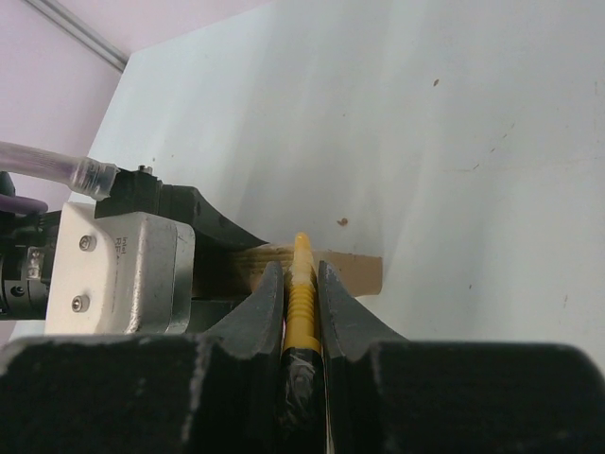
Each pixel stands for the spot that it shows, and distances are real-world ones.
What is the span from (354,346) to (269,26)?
1.927 feet

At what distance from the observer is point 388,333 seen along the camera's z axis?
81mm

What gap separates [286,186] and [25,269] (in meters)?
0.281

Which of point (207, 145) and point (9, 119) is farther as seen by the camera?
point (9, 119)

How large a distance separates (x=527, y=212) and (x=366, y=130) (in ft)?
0.582

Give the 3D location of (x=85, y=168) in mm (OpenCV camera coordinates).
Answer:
(-73, -20, 121)

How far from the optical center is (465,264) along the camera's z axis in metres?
0.295

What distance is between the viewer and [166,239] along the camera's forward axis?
0.129 m

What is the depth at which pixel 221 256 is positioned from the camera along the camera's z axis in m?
0.249

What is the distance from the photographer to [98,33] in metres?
0.755

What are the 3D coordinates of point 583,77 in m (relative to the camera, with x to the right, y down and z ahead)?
(0.223, -0.122, 0.294)

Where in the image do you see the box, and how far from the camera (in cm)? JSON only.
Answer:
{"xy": [355, 271], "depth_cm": 28.1}

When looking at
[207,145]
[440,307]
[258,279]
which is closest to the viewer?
[258,279]

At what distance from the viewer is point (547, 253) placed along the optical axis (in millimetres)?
267

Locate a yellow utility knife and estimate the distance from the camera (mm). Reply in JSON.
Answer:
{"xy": [299, 298], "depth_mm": 115}

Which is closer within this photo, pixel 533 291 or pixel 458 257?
pixel 533 291

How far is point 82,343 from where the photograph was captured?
0.116 ft

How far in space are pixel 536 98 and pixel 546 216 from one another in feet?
0.347

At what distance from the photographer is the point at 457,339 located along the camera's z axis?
28.0 centimetres
